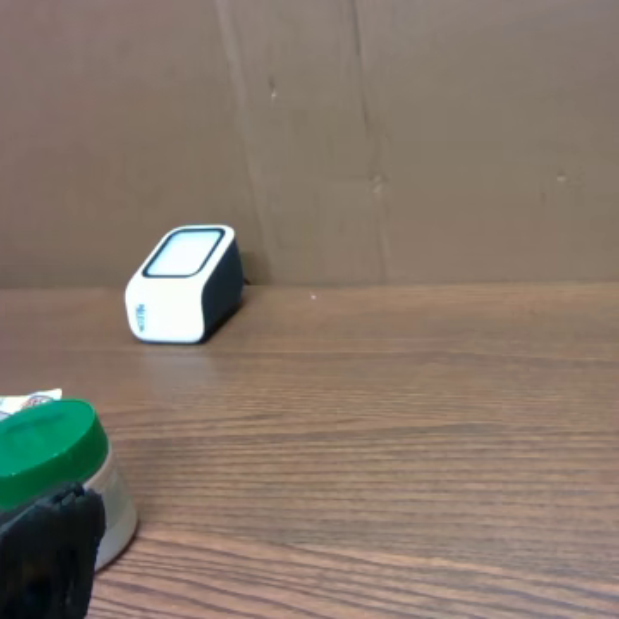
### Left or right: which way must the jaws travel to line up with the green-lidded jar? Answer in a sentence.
To bring the tool in line with the green-lidded jar, nudge it left.

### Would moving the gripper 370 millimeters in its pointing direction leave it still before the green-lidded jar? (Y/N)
N.

